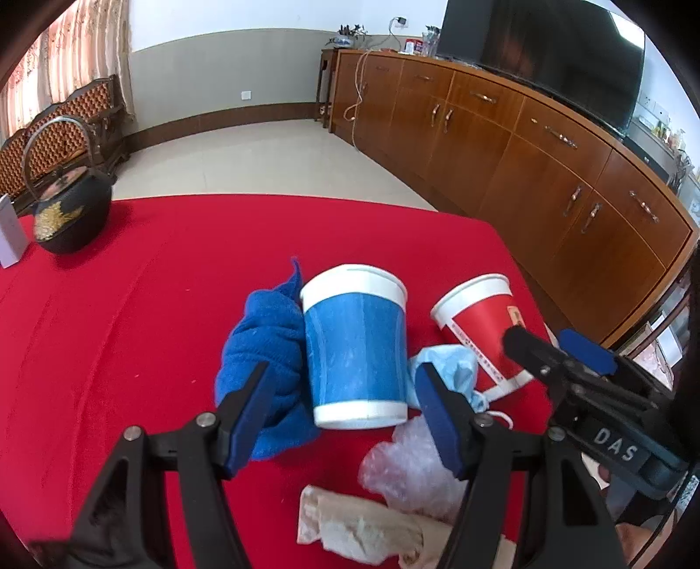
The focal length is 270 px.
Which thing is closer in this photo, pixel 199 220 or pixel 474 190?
pixel 199 220

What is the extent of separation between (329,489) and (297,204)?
12.06 inches

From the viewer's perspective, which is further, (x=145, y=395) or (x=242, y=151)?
(x=242, y=151)

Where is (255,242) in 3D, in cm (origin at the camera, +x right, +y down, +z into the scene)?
(-9.1, -5.8, 26.8)

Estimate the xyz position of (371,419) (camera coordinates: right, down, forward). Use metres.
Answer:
(0.015, 0.060, 0.122)

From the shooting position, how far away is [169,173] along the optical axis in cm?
133.0

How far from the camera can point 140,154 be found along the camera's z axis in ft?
5.123

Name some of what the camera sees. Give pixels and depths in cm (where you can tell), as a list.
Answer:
- light blue face mask (451,372)
- clear plastic bag (411,477)
- black iron teapot (70,210)
- long wooden sideboard (547,166): 66.4 cm
- blue paper cup (357,350): 13.7 cm
- red tablecloth (131,315): 19.2 cm

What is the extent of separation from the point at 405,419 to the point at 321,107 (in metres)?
2.692

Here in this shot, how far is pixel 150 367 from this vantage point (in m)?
0.167

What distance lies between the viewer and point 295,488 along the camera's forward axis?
132 mm

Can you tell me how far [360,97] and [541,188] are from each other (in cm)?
134.3

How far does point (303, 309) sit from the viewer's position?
17.1 cm

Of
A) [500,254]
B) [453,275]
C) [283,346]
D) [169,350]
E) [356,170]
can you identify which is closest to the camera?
[283,346]

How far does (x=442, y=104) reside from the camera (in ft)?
3.134

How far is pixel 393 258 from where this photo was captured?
27.4 cm

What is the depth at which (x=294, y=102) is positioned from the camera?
204.2 centimetres

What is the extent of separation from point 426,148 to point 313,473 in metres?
1.426
